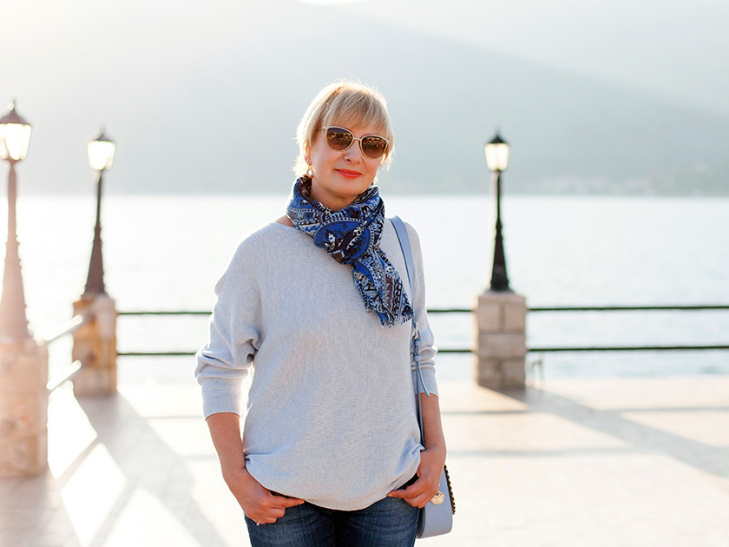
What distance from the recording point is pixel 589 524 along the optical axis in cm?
447

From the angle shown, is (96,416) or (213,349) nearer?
(213,349)

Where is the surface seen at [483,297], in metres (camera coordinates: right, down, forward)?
(1.15, 0.23, 8.05)

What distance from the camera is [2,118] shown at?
6.13 meters

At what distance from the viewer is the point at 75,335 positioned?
7976mm

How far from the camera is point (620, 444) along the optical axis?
6043 mm

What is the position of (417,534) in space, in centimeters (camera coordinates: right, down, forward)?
(13, 61, 196)

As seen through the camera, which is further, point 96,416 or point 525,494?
point 96,416

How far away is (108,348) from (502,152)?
14.2ft

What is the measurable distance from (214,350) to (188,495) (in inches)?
137

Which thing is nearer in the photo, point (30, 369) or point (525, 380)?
point (30, 369)

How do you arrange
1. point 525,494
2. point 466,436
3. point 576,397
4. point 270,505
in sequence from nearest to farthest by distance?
point 270,505
point 525,494
point 466,436
point 576,397

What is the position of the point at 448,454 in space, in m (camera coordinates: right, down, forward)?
(0.59, 1.27, 5.88)

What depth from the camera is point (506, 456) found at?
5.81 metres

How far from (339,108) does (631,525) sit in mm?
3433

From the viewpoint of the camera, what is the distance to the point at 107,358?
8.10 m

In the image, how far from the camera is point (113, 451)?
19.9ft

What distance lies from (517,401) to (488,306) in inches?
39.9

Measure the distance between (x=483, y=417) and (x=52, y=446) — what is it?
3.34 meters

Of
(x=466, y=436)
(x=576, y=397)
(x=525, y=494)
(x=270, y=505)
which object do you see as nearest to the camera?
(x=270, y=505)

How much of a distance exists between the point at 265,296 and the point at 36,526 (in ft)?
11.4

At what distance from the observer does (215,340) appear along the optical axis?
1.85m

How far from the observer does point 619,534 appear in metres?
4.32
